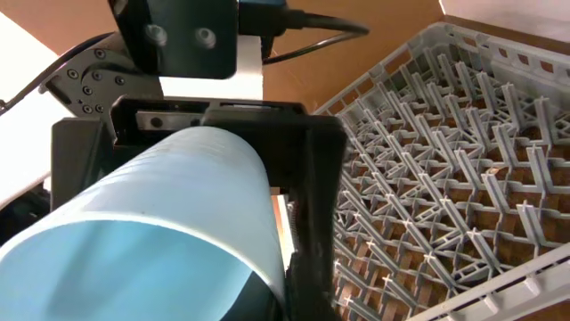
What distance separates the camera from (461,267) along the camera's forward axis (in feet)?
1.198

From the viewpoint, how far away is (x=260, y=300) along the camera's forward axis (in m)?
0.062

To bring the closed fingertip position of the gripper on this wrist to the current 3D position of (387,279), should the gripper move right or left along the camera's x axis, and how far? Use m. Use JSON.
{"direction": "right", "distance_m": 0.146}

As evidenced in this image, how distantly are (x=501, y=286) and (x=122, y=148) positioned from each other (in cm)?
32.0

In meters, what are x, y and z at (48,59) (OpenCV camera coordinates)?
(-0.597, -0.256, 0.730)

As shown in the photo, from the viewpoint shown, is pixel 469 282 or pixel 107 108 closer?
pixel 107 108

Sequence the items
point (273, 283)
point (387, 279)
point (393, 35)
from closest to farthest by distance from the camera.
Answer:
point (273, 283), point (387, 279), point (393, 35)

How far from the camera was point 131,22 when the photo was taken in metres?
0.116

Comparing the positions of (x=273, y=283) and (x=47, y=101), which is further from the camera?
(x=47, y=101)

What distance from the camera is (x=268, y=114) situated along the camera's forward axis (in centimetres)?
14.4

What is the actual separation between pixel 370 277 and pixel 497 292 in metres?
0.177

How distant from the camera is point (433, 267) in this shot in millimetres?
378

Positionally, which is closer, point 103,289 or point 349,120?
point 103,289

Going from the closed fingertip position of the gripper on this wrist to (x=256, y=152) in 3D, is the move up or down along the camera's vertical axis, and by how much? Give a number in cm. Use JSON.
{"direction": "up", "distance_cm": 3.8}

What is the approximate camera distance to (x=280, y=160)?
14.9 centimetres

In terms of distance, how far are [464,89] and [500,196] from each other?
240 mm

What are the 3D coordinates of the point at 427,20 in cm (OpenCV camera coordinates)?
(38.9, -37.2, 77.0)

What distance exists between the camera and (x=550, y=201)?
353mm

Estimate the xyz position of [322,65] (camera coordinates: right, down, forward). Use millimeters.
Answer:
(112, -261, 801)

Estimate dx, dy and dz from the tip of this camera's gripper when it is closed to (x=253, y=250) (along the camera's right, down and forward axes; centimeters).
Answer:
(-0.7, -1.1, -2.0)

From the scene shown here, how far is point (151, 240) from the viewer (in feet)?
0.353

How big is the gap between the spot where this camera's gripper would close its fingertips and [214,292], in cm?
3.7

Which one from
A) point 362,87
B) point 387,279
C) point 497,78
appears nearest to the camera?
point 387,279

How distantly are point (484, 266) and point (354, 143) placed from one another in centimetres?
34.9

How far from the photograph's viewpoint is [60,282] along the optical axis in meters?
0.085

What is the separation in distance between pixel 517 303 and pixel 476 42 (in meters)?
0.417

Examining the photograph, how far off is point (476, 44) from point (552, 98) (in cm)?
15.1
